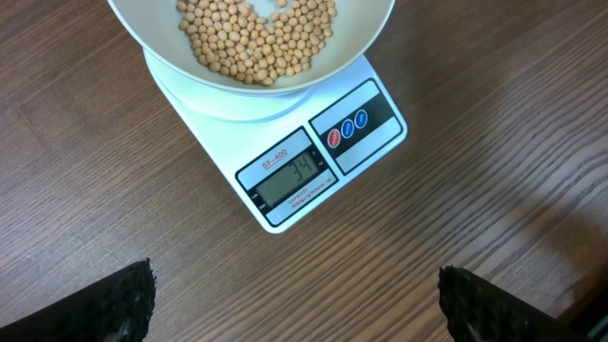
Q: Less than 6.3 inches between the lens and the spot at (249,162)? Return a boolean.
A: False
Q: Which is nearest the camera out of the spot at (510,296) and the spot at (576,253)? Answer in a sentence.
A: In the depth comparison of the spot at (510,296) and the spot at (576,253), the closer one is the spot at (510,296).
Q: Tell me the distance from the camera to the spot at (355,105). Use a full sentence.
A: The distance from the camera to the spot at (355,105) comes out to 10.1 inches.
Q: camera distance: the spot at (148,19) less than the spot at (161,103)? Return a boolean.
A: True
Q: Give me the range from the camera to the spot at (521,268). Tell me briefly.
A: The depth at the spot at (521,268) is 11.7 inches.
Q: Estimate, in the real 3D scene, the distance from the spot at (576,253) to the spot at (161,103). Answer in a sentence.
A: The straight-line distance between the spot at (576,253) and the spot at (161,103) is 16.4 inches.
